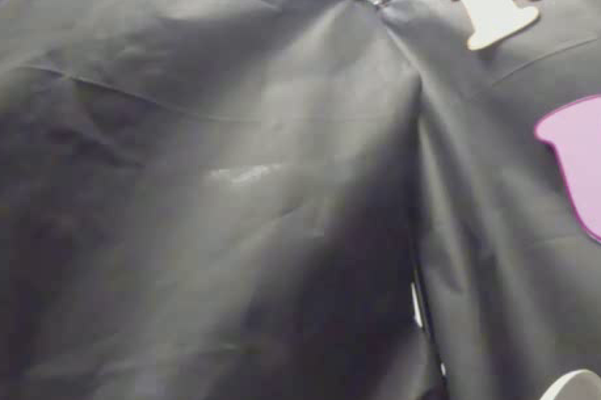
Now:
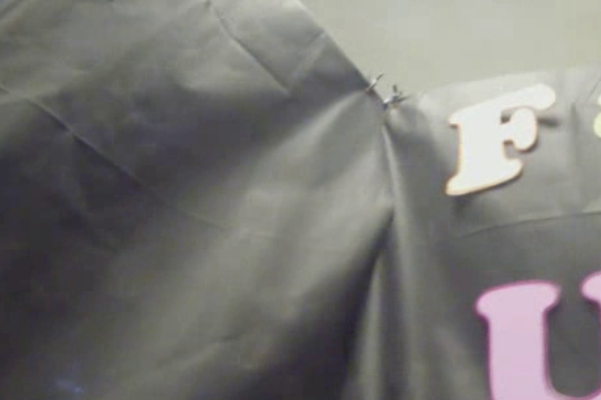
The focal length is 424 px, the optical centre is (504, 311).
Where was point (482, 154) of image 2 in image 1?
[493, 12]
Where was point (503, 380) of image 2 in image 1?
[585, 198]
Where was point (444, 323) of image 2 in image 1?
[506, 163]
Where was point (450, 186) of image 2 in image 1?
[471, 44]
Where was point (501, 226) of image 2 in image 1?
[536, 61]
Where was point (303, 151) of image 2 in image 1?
[307, 51]
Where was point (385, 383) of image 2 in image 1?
[465, 229]
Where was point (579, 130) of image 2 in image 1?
out of view
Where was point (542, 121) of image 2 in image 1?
out of view
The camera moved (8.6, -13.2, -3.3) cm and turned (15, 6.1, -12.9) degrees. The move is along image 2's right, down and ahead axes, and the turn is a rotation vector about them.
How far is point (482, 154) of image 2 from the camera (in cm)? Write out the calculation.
Match in image 1: (493, 12)
Lens distortion: too large to triangulate
Estimated depth ≈ 89.4 cm
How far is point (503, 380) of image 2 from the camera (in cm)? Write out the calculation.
Match in image 1: (585, 198)
Lens distortion: too large to triangulate
Estimated depth ≈ 64.4 cm
